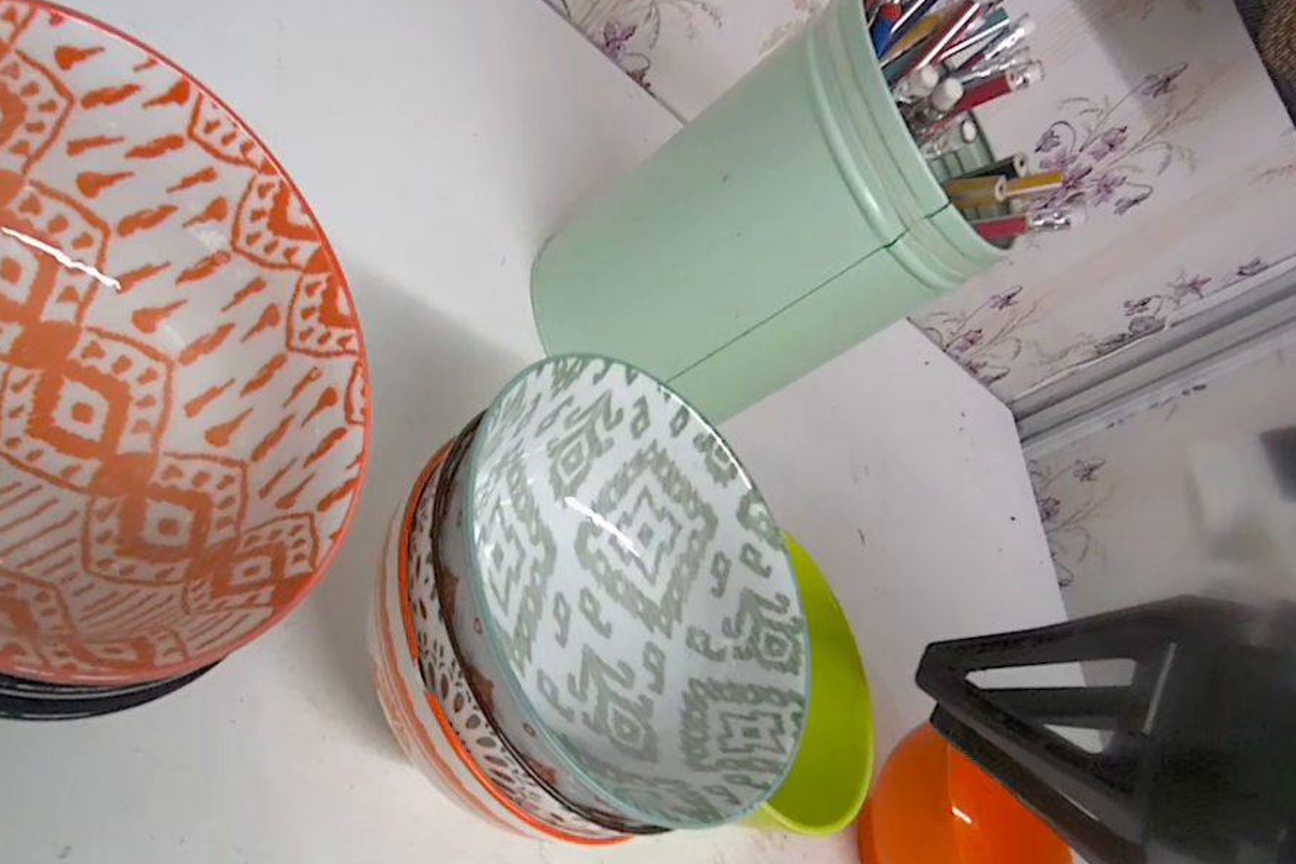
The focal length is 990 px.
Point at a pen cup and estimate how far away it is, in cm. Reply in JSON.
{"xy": [787, 231], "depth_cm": 33.5}
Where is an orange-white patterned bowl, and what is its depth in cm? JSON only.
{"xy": [16, 329], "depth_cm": 21.0}
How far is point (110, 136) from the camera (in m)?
0.20
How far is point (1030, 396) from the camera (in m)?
0.89
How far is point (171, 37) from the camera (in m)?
0.33
